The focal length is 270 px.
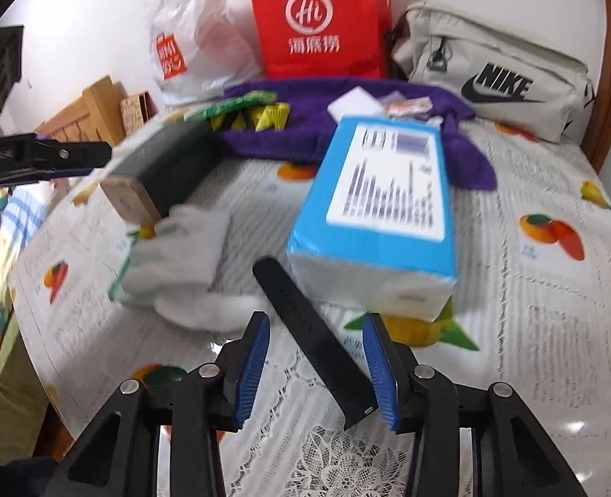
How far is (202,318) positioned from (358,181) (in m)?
0.136

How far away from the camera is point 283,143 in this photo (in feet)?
0.873

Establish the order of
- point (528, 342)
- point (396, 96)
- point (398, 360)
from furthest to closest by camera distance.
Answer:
point (396, 96) > point (528, 342) > point (398, 360)

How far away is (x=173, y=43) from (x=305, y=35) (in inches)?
9.91

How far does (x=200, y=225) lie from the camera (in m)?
0.220

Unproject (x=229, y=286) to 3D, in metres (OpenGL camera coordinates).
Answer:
(-0.057, -0.028, -0.194)

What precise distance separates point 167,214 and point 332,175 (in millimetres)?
176

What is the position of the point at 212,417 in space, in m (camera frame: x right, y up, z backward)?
(-0.026, -0.047, -0.063)

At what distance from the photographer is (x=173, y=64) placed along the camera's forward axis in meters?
0.401

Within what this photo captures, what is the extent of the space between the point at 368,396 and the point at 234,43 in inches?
22.78

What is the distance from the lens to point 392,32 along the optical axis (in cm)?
36.4

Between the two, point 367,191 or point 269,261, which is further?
point 269,261

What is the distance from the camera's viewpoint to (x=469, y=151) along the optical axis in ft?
0.715

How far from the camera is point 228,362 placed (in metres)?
0.081

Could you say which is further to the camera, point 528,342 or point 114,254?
point 114,254

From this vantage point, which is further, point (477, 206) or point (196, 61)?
point (196, 61)

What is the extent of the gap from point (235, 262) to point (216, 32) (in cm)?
45.8

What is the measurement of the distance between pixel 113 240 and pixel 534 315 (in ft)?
1.310

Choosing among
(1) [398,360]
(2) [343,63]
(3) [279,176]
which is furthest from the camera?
(2) [343,63]

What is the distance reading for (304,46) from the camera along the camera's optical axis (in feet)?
1.256

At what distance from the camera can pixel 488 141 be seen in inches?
11.42

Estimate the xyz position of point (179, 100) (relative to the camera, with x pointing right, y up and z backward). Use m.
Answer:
(-0.286, 0.331, -0.498)

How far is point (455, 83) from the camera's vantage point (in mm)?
313
